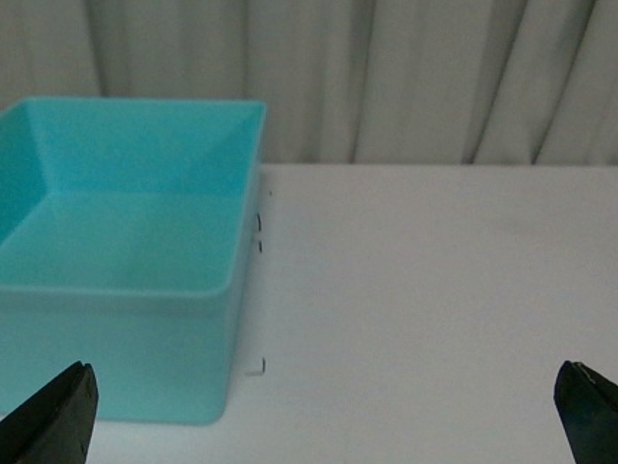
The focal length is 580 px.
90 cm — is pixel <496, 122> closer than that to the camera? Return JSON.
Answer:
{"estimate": true}
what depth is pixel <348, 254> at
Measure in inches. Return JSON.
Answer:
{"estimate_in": 20.5}
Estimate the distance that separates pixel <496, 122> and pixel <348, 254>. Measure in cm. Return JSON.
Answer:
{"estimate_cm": 25.6}
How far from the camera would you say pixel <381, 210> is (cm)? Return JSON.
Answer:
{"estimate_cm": 60.5}
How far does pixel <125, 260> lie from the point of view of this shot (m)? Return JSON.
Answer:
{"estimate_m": 0.482}
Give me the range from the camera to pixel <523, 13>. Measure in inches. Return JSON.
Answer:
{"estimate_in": 23.5}
